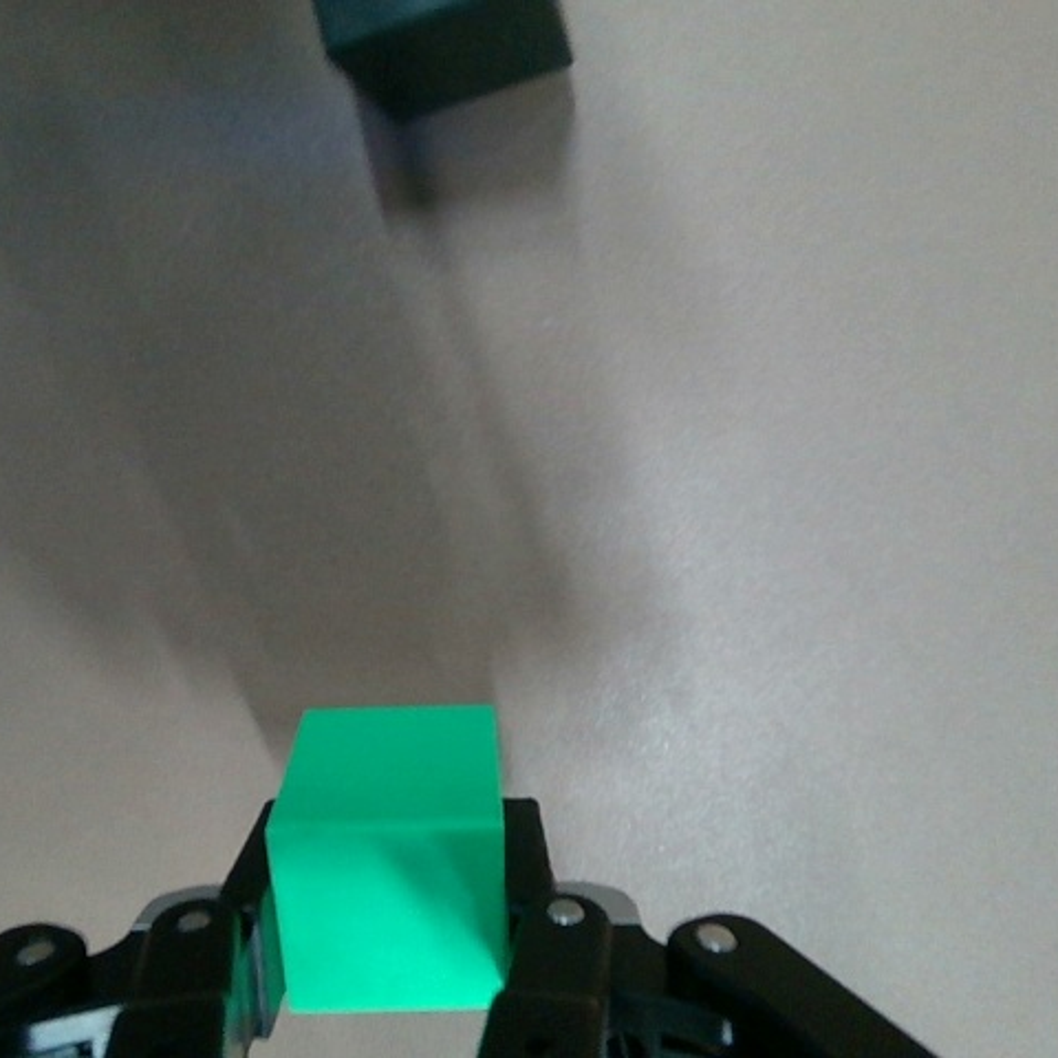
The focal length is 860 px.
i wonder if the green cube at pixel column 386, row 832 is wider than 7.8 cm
No.

